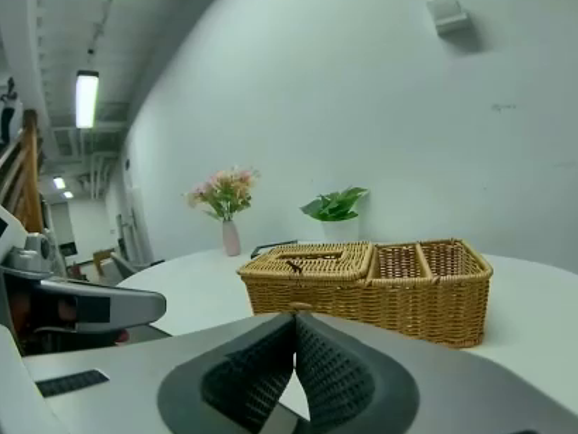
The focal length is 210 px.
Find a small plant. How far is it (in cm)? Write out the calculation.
Position in the image: (226, 190)
Opposite edges: (213, 176), (240, 210)
Apparent span = sqrt((240 - 213)^2 + (210 - 176)^2) = 43 px
Actual span ≈ 15.3 cm
Distance = focal length * actual span / apparent span = 210 * 15.3 / 43 = 74.7 cm
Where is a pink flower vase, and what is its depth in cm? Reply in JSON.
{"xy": [229, 230], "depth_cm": 77.5}
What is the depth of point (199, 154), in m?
1.268
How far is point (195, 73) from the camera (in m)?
1.202
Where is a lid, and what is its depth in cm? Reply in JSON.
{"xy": [344, 262], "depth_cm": 27.2}
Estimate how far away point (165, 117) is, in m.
1.605
